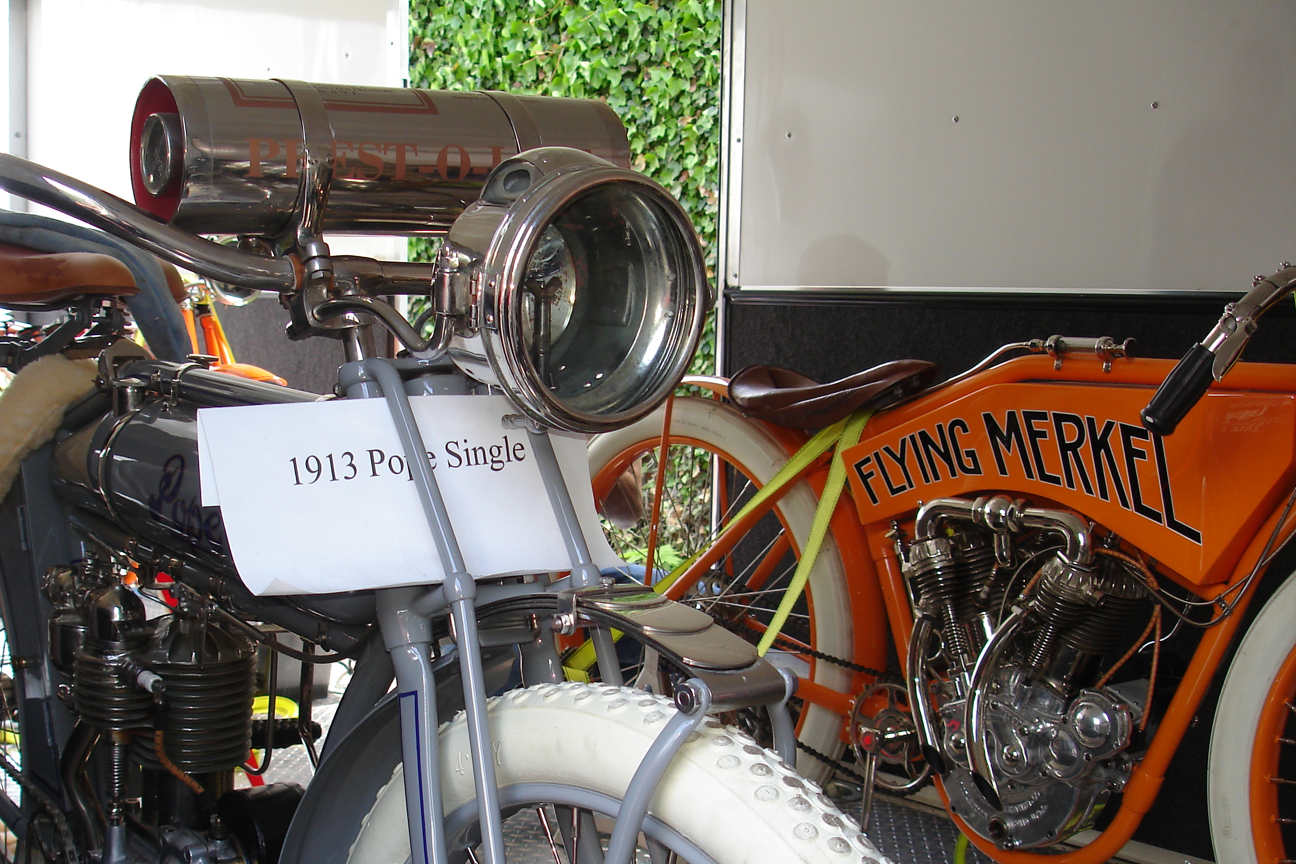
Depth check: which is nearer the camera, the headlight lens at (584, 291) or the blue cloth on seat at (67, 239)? the headlight lens
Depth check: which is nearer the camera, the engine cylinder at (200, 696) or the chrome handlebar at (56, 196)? the chrome handlebar
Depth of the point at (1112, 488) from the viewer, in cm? 197.7 centimeters
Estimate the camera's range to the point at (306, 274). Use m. 1.209 meters
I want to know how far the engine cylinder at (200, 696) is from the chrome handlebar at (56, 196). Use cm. 51.2 centimeters
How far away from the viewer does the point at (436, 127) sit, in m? 1.240 meters
